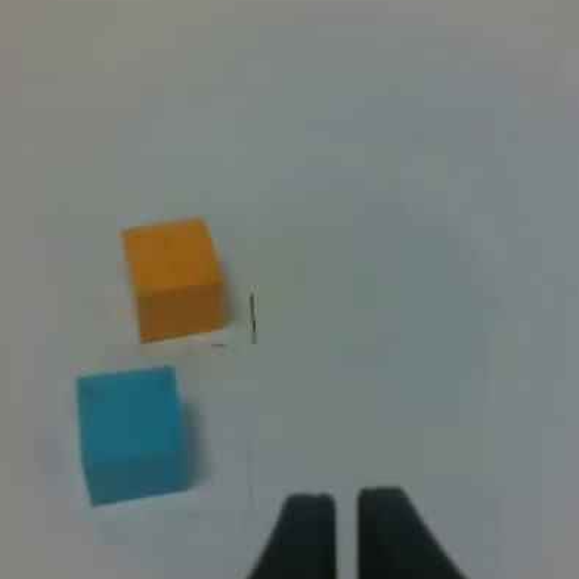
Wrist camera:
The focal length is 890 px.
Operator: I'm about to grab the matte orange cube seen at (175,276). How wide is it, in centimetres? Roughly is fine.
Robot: 4
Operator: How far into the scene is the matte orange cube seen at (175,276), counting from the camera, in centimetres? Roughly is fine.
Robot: 41
